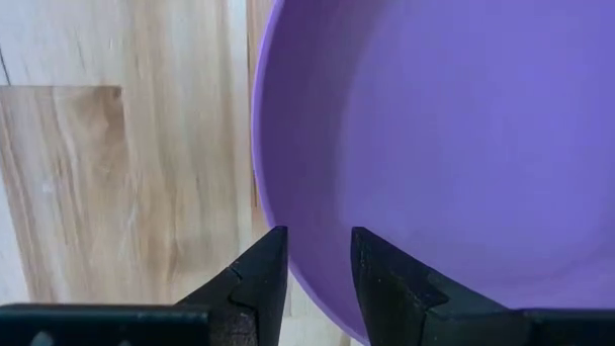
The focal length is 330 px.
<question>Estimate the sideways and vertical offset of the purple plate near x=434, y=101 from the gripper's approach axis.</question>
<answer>right: 0.049 metres / up: 0.042 metres</answer>
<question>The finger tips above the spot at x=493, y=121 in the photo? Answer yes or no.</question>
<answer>no</answer>
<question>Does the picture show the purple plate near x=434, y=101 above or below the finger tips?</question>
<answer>above</answer>
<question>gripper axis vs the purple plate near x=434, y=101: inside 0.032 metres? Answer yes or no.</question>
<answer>no</answer>
